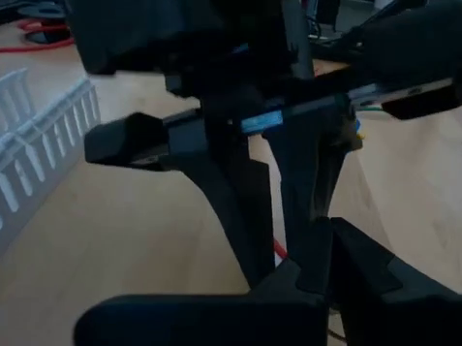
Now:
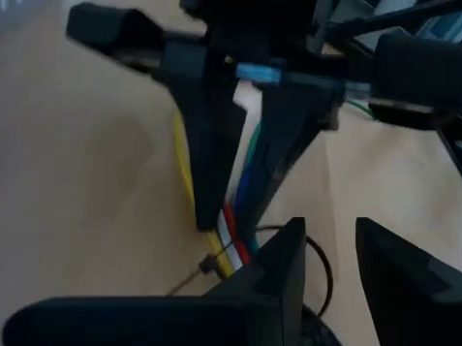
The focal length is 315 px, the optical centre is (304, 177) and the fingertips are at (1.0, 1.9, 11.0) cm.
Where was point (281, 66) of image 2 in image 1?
[280, 105]
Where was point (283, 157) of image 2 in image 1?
[313, 193]
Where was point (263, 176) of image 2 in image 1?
[303, 222]
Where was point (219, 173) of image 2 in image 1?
[257, 233]
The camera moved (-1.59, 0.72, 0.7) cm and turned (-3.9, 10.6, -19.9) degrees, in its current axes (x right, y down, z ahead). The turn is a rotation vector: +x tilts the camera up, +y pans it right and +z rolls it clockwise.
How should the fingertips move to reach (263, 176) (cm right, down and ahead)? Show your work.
Same point in image 1: (303, 222)
Lens distortion: small
Corrected for the turn = (303, 222) rotated by (3.9, -10.6, 19.9) degrees = (233, 188)
Parallax in x = 233 − 263 = -30 px
Pixels from centre = 233 − 304 = -71 px
Depth = (focal length × move right − pixels from centre × move ahead) ÷ parallax = (315 × (-1.59) − (-71) × 0.7) ÷ (-30) = (-500.85 − (-49.7)) ÷ (-30) = -451.15 ÷ (-30) = 15.0 cm
Right of the camera = (x − centre x) × depth ÷ focal length = (263 − 304) × 15.0 ÷ 315 = -2.0 cm
Down from the camera = (y − centre y) × depth ÷ focal length = (176 − 177) × 15.0 ÷ 315 = 0.0 cm
Offset = (right, down, depth) − fingertips = (-2.0, 0.0, 15.0) − (1.0, 1.9, 11.0) = (-3.0, -1.9, 4.0) cm
Between the fingers? no
